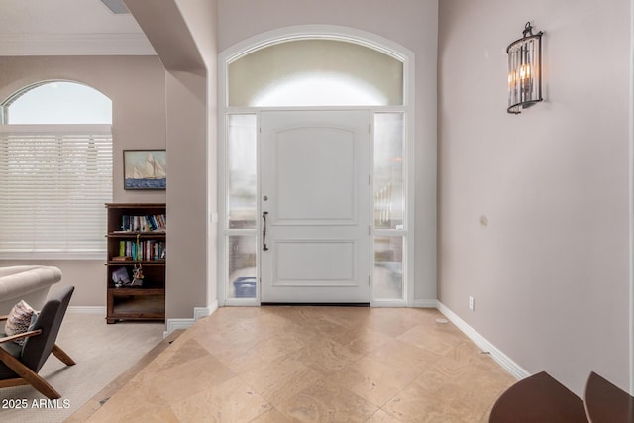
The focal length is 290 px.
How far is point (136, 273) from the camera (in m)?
3.48
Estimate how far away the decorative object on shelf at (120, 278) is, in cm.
346.7
